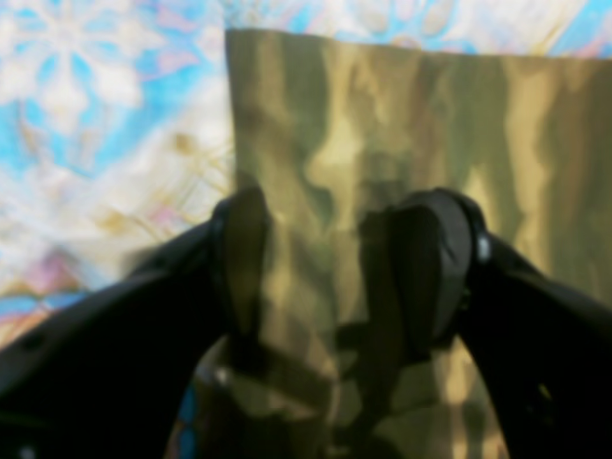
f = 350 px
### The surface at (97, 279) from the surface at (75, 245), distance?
0.010 m

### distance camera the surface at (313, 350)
0.103 m

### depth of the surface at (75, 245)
0.095 m

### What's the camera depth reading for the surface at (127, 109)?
0.098 m

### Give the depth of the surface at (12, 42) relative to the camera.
0.096 m

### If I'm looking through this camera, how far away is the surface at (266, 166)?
0.106 m

